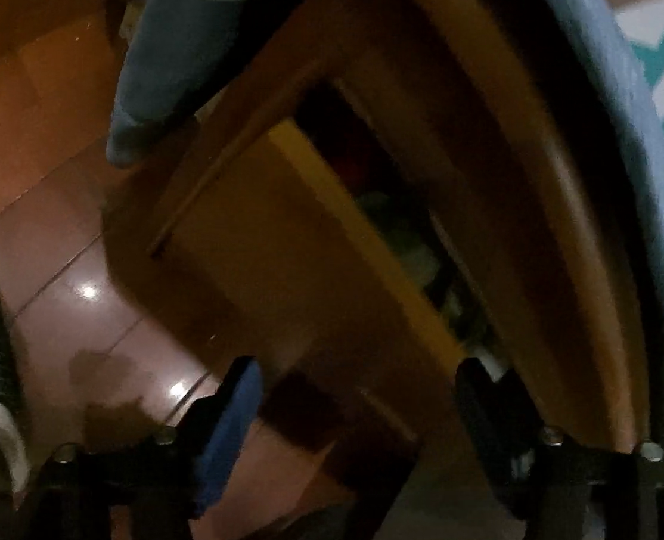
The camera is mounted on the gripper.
Operator: Is pixel column 322, row 516 less than 80cm out from the lens? Return a boolean.
Robot: true
Operator: How far from the camera would you say pixel column 103, row 306 is? Answer in a sentence.
Robot: The camera sees pixel column 103, row 306 at a depth of 40.9cm.
Operator: What depth does the camera see pixel column 80, row 55 at? Answer in a sentence.
Robot: The distance from the camera to pixel column 80, row 55 comes out to 38.1cm.
Operator: How far off is pixel column 256, row 493 from whoever took this picture? Tell me briefly.
Robot: Pixel column 256, row 493 is at a depth of 49.9cm.
Operator: At what distance from the camera does pixel column 291, row 445 appear? Answer in a sentence.
Robot: The range from the camera to pixel column 291, row 445 is 54.8cm.
Operator: quick q: pixel column 80, row 84 under 20cm from the cam? Return a boolean.
Robot: false
